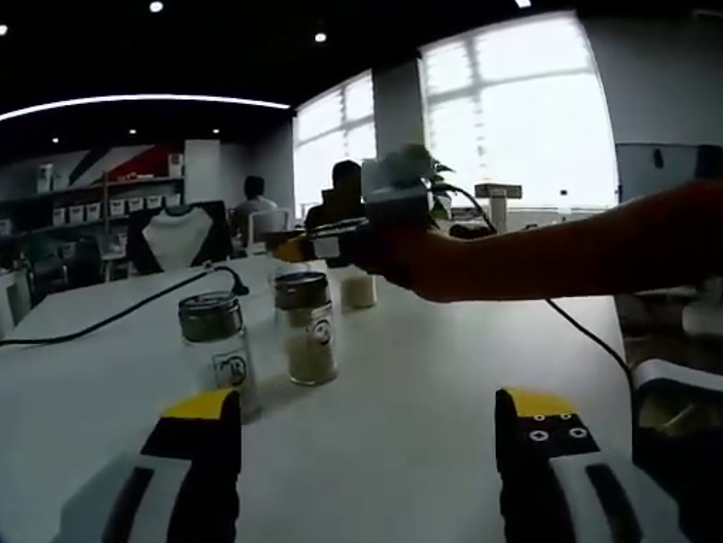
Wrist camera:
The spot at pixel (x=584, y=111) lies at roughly 61 inches from the camera.
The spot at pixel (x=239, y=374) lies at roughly 7 inches from the camera.
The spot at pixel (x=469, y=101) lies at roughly 88 inches from the camera.
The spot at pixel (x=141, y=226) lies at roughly 38 inches from the camera.
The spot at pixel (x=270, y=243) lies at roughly 14 inches from the camera.
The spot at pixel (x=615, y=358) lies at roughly 8 inches from the camera.
